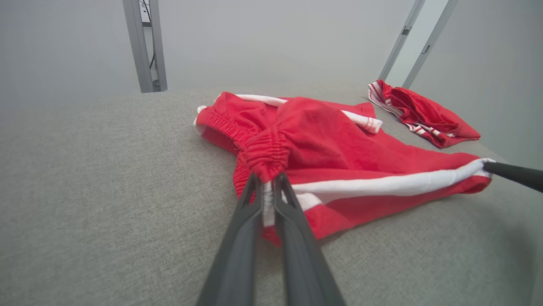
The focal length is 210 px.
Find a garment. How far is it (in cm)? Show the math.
Location: (429, 119)
Edge pixels: (369, 84), (464, 141)
Size in the image = sqrt((464 - 369)^2 + (141 - 84)^2) = 111 px
Physical size: about 20.0 cm
Distance from the camera = focal length * physical size / size in the image = 210 * 20.0 / 111 = 37.8 cm
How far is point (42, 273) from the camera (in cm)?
11.3
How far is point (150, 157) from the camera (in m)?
0.196
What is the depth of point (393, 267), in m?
0.163
